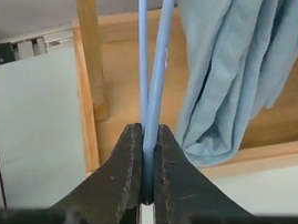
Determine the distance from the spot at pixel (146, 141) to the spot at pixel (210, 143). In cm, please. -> About 27.4 centimetres
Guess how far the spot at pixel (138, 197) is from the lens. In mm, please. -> About 85 millimetres
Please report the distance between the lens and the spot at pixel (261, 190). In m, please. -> About 0.554 metres
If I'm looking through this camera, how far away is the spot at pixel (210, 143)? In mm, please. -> About 390 millimetres
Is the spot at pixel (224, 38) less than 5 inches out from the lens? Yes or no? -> No
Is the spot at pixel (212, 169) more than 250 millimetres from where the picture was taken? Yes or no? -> Yes
